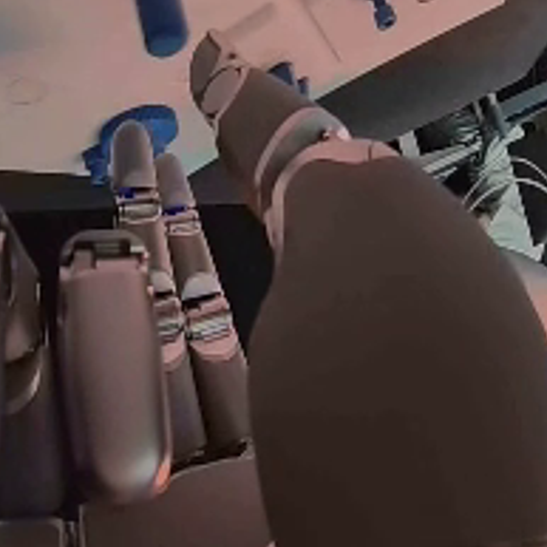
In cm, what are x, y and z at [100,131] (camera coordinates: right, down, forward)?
(-12.6, -8.0, 25.2)

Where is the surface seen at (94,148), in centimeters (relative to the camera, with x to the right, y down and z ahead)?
(-13.8, -7.5, 26.8)

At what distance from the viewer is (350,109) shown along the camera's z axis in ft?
1.391

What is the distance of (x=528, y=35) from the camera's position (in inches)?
15.27

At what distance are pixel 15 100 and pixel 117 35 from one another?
6.9 cm

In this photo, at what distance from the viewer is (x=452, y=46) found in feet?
1.143

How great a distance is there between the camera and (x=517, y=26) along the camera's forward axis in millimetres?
351

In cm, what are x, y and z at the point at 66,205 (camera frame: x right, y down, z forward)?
(-22.5, -5.6, 37.7)

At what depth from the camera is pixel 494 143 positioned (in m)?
1.202

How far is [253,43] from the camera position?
222 mm

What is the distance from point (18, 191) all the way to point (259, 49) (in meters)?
0.235

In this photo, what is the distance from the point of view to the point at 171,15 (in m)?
0.112

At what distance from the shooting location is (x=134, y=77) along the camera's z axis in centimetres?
21.2

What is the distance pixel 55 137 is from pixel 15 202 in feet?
0.414

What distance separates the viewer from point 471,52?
0.384 metres
